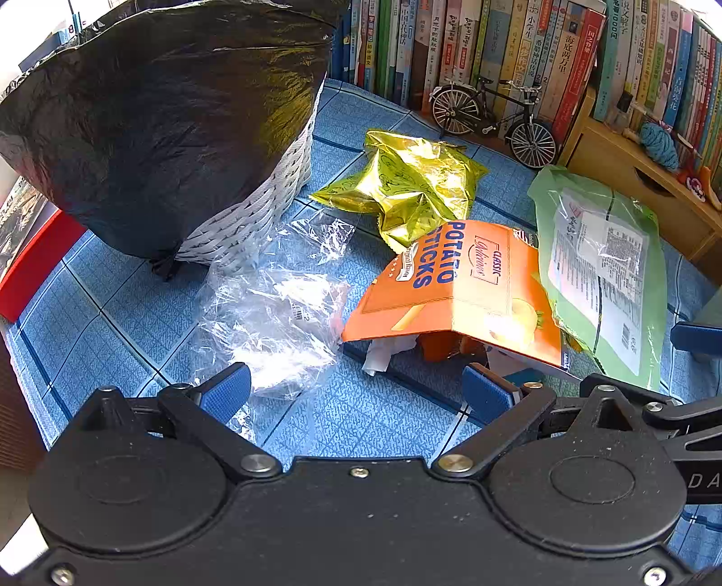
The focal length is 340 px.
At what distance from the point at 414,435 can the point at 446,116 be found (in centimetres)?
37.1

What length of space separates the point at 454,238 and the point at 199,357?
205mm

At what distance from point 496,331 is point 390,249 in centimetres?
13.9

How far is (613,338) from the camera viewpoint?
0.715 ft

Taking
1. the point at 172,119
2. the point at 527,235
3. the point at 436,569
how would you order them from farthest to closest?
1. the point at 527,235
2. the point at 172,119
3. the point at 436,569

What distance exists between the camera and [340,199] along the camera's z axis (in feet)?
0.916

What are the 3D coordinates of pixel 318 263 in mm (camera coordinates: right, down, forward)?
(-36, -18, 295)

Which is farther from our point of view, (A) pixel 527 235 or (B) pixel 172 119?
(A) pixel 527 235

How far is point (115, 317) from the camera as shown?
0.266 metres

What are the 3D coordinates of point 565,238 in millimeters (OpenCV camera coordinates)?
(206, -45, 289)

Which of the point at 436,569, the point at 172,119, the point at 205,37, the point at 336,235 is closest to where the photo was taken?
the point at 436,569

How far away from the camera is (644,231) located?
29.9 centimetres

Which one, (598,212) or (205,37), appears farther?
(598,212)

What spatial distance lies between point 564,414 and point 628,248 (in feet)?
1.084

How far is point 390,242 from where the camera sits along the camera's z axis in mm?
275

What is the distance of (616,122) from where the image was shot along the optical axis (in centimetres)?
29.7

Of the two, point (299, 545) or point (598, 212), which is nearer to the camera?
point (299, 545)

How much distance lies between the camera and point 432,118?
1.390 feet

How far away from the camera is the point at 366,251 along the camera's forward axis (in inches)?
11.90

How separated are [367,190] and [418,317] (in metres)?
0.122

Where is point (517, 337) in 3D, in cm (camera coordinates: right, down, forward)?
(9.7, 3.3, 18.8)

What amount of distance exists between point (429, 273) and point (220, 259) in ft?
0.533

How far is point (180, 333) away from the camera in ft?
0.850
